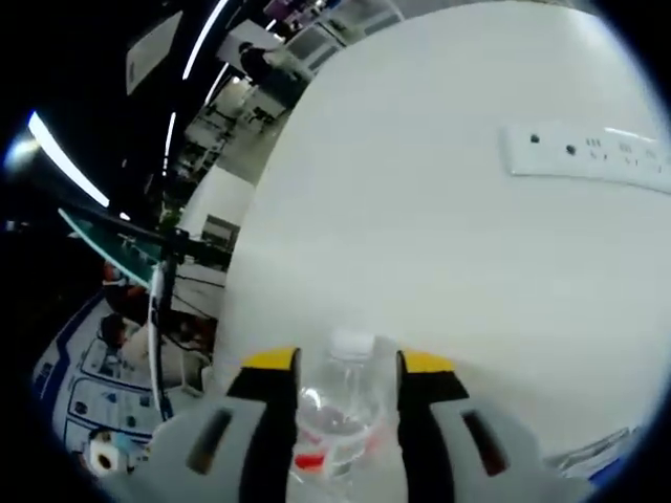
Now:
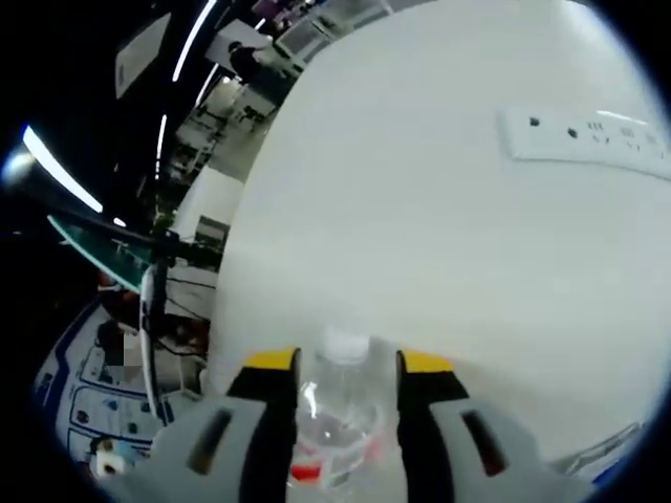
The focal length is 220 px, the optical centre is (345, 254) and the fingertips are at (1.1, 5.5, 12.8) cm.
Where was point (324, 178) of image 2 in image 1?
[335, 185]
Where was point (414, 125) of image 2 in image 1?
[422, 136]
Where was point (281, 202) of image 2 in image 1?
[293, 206]
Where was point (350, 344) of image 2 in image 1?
[356, 340]
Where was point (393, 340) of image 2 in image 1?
[396, 339]
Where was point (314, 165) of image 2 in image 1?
[325, 171]
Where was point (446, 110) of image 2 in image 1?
[452, 124]
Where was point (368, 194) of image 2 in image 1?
[377, 202]
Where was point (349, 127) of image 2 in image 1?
[360, 135]
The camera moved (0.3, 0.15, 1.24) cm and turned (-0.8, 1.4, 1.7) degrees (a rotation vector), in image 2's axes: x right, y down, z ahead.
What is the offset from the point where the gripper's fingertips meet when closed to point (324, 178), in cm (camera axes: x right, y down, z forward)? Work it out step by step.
In image 1: (335, 185)
Lens distortion: small
Without the rotation = (335, 185) rotated by (0.8, -1.4, -1.7) degrees = (327, 182)
Disparity in y = 182 - 178 = 4 px, too small to triangulate
Estimated depth ≈ 23.6 cm
Right of the camera ≈ -2.3 cm
Down from the camera ≈ -8.5 cm
From the fingertips = (right, down, depth) - fingertips = (-2.3, -8.5, 23.6) - (1.1, 5.5, 12.8) = (-3.4, -14.0, 10.8) cm
Between the fingers? no
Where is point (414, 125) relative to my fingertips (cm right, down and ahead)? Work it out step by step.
In image 1: (422, 136)
Lens distortion: too large to triangulate
Estimated depth ≈ 17.2 cm
Right of the camera ≈ 6.5 cm
Down from the camera ≈ -12.0 cm
From the fingertips = (right, down, depth) - fingertips = (6.5, -12.0, 17.2) - (1.1, 5.5, 12.8) = (5.4, -17.5, 4.4) cm
Between the fingers? no
